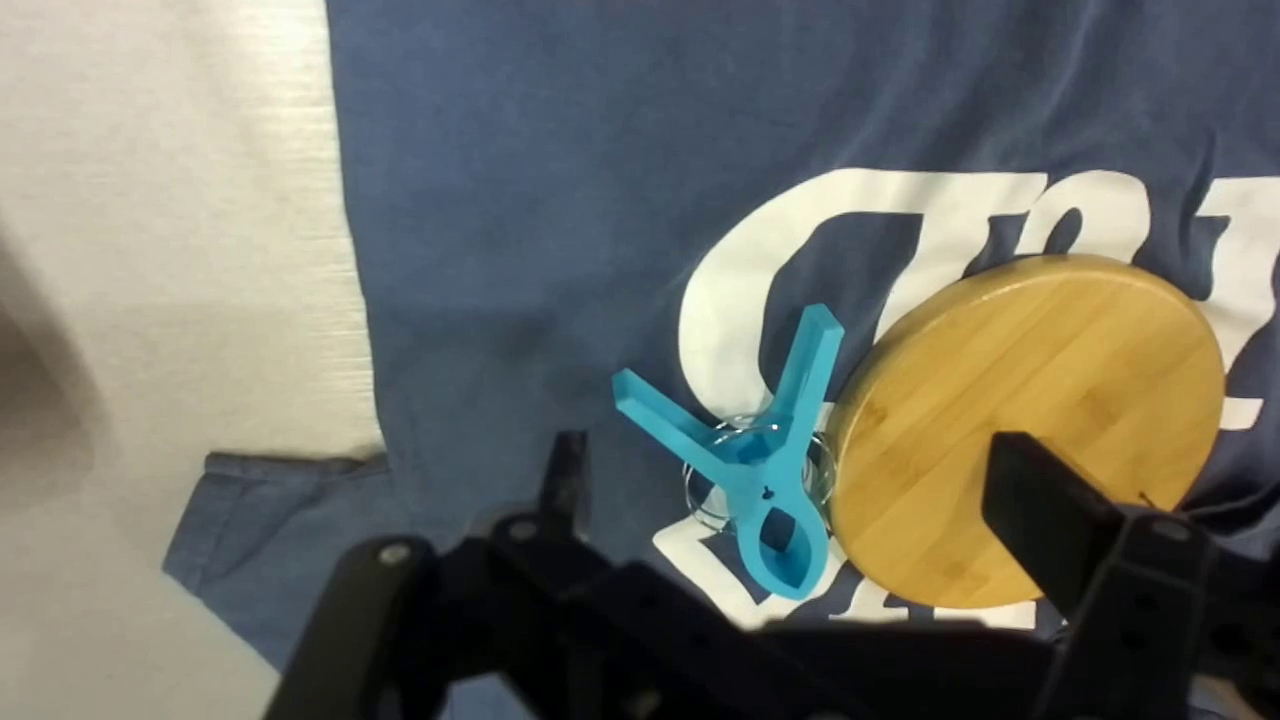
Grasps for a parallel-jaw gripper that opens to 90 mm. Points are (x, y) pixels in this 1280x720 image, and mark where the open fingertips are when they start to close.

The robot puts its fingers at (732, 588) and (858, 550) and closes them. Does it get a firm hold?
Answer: No

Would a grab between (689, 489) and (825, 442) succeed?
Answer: Yes

